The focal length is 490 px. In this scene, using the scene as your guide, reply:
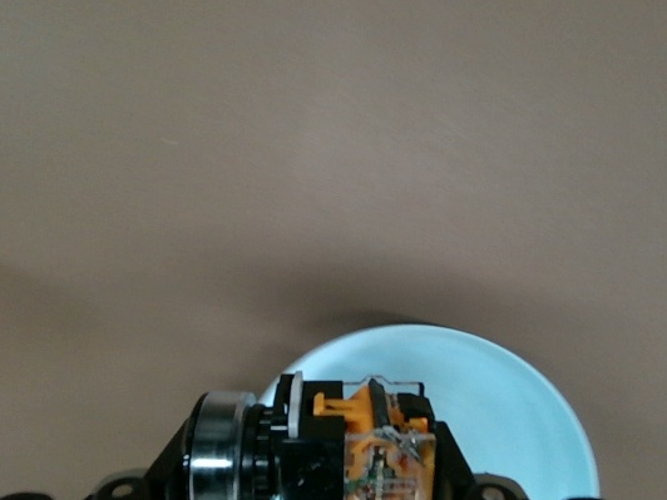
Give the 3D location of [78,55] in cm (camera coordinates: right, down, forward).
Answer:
(-13.3, -10.2, 26.0)

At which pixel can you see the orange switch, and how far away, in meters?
(350, 465), 0.123 meters

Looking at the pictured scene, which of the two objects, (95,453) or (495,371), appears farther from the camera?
(95,453)

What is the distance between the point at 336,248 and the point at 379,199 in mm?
33

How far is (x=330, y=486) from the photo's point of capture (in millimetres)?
123

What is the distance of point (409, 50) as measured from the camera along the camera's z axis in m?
0.24

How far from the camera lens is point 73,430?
278 millimetres

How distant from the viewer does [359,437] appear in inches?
4.83

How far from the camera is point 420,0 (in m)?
0.24

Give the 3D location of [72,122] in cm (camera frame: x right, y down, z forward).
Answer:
(-13.9, -6.8, 26.3)

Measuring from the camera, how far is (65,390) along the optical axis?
27.6 centimetres

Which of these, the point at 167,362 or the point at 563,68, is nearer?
the point at 563,68

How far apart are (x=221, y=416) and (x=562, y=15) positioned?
0.774 ft

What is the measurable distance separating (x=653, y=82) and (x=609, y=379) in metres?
0.15

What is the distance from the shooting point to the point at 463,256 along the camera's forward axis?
0.25 metres

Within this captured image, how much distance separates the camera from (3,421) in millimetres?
282

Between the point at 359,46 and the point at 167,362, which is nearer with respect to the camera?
the point at 359,46

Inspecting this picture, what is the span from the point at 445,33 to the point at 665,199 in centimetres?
13.7
